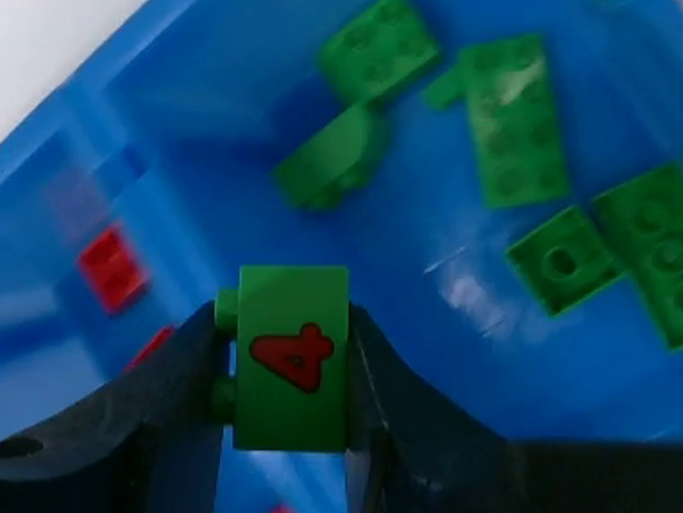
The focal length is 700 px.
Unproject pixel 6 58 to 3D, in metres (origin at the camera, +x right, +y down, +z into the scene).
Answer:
(-0.178, -0.105, 0.360)

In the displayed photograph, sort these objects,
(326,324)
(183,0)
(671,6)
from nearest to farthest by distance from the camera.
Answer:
1. (326,324)
2. (671,6)
3. (183,0)

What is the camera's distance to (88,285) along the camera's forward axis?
1.160 feet

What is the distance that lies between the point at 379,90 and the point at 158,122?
0.094 meters

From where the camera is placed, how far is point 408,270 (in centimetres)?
30.0

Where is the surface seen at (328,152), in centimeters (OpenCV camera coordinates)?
(-0.5, -4.1, 27.7)

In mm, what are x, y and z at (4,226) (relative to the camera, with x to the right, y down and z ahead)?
(-129, -12, 262)

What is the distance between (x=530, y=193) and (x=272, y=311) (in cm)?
17.0

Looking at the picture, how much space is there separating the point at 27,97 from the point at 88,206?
0.111m

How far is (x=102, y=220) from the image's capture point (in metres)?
0.311

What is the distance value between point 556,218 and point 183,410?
20.1 cm

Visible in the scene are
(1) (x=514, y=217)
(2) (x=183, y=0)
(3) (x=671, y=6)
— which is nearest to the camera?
(3) (x=671, y=6)

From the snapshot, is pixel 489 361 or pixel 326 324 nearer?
pixel 326 324

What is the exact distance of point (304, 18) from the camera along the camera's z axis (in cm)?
25.4

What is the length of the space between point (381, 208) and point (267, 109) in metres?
0.066

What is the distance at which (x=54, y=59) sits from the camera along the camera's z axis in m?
0.350

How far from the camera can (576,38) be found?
264 mm

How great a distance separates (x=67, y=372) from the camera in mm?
344

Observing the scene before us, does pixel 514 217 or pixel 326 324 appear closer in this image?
pixel 326 324

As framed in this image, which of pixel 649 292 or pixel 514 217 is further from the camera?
pixel 514 217

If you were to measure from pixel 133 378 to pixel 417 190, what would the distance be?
210 mm

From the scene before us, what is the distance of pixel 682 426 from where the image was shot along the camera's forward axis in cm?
27.2

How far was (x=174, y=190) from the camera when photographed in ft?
0.705
